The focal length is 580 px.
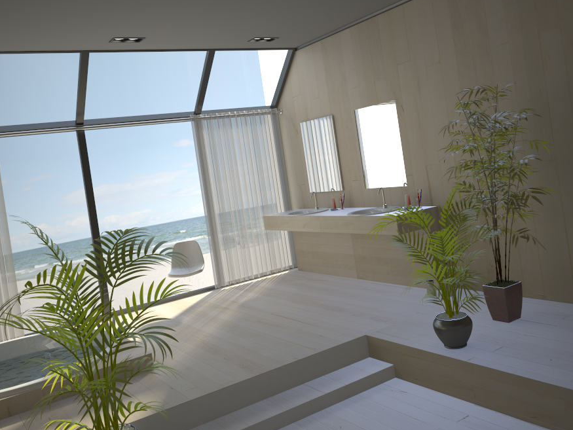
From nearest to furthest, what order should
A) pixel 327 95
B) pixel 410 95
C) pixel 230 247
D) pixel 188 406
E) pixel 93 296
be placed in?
pixel 93 296 < pixel 188 406 < pixel 410 95 < pixel 327 95 < pixel 230 247

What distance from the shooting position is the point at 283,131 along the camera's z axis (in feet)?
24.6

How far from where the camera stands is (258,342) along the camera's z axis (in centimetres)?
470

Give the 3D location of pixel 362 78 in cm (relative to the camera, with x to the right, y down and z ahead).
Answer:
(80, -144, 601)

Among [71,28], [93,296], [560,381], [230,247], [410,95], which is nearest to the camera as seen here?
[93,296]

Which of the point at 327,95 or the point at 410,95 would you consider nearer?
the point at 410,95

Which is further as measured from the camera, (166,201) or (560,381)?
(166,201)

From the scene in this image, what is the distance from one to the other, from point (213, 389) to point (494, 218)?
2.26m

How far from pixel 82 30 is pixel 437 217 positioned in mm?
3597

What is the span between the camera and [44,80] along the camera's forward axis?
15.6 meters

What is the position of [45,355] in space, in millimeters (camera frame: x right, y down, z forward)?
(-2092, 1215, 5220)

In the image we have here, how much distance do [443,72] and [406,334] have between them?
2332mm

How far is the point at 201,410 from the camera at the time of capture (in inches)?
148

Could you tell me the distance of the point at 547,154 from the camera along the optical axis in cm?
438

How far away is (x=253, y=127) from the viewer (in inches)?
286

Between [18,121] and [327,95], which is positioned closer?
[327,95]

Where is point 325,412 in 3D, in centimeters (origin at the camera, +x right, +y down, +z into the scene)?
(26, 128, 388)

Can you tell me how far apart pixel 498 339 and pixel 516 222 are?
3.95 feet

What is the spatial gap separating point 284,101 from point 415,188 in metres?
2.44

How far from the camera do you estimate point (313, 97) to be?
6.80 m

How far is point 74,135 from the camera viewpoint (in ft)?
52.4

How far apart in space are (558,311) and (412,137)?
2.07 metres

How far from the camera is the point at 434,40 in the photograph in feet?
16.7
